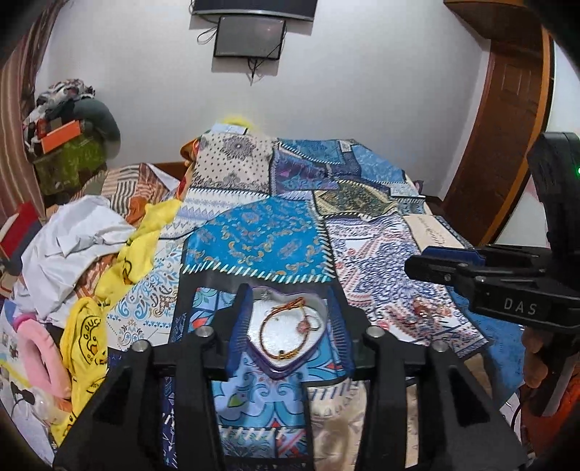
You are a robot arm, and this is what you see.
Q1. is the patchwork bedspread located at (x=268, y=239) further away than 21 inches from cam
(yes/no)
A1. No

Q2. Tell me the distance between pixel (x=430, y=221) and pixel (x=272, y=303). Round it.
A2. 18 inches

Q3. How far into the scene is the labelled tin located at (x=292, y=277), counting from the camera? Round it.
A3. The camera can't see the labelled tin from here.

